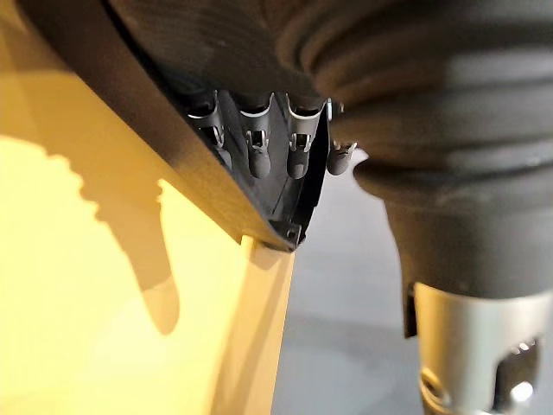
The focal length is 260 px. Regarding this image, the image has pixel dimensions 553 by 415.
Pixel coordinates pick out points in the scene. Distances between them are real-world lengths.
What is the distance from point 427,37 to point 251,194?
0.122m

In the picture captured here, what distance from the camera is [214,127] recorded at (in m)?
0.133

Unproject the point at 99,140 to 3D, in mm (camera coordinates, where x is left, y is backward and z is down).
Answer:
(67, -95, -28)

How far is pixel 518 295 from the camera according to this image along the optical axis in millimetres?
46

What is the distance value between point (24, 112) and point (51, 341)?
0.071 meters

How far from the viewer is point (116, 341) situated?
106 millimetres

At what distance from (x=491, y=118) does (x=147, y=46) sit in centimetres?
8.3

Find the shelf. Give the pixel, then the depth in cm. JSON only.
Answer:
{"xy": [87, 260], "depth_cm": 9.3}

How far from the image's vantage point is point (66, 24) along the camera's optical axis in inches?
2.64

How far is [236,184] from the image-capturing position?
13.4 centimetres

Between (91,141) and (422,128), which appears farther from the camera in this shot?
(91,141)

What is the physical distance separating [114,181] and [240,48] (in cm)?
7.1

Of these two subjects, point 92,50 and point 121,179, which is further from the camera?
point 121,179

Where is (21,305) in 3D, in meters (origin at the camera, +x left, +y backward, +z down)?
(0.077, -0.075, 0.026)

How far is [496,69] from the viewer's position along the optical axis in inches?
1.57

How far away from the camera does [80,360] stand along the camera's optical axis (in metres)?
0.092

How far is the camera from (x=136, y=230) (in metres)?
0.112

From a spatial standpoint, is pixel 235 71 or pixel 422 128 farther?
pixel 235 71
